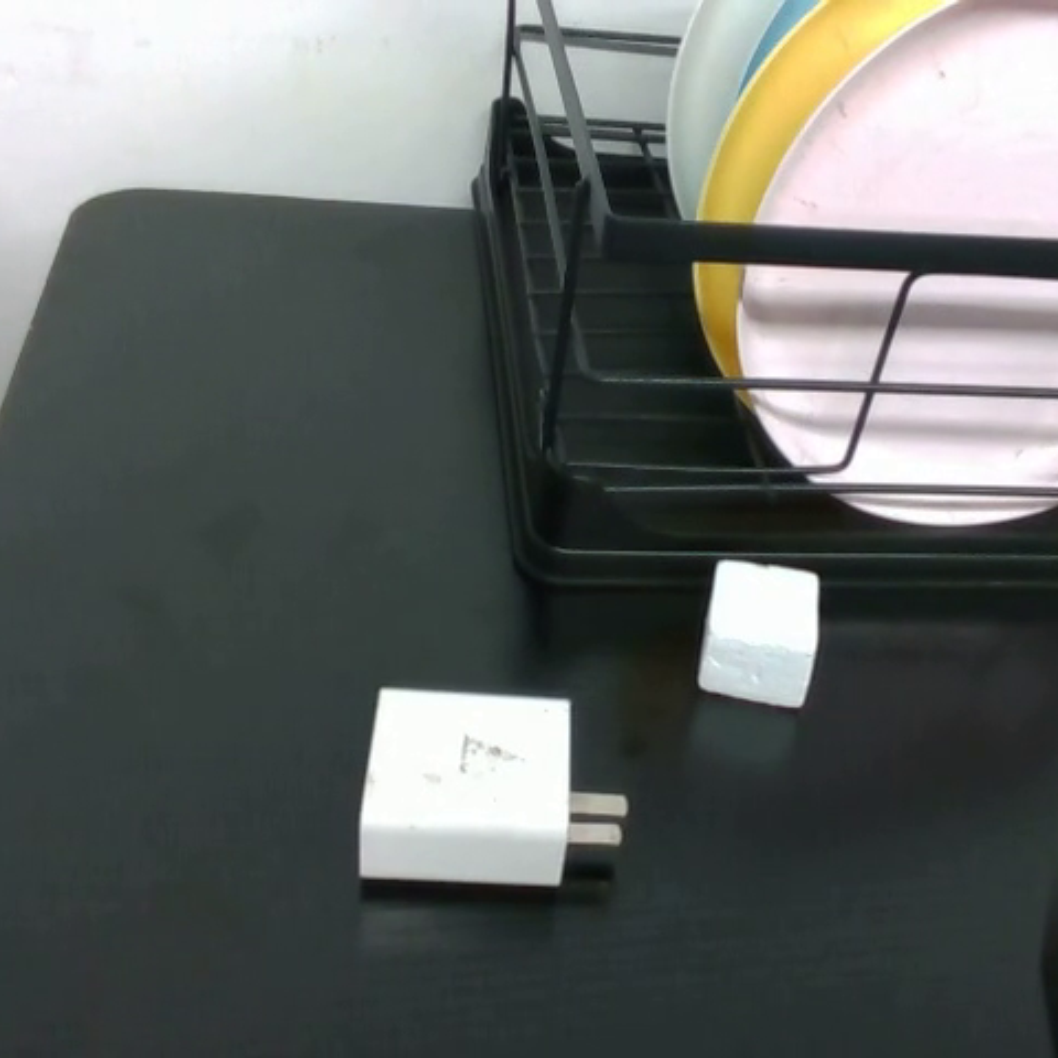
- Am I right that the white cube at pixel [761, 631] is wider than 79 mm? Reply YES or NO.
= NO
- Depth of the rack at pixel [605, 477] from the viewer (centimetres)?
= 48.6
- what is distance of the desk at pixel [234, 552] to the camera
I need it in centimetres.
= 44.8
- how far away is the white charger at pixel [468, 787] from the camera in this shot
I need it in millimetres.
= 344
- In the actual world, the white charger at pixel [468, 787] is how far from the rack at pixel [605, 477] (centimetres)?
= 16.9
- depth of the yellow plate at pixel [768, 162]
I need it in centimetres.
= 43.6
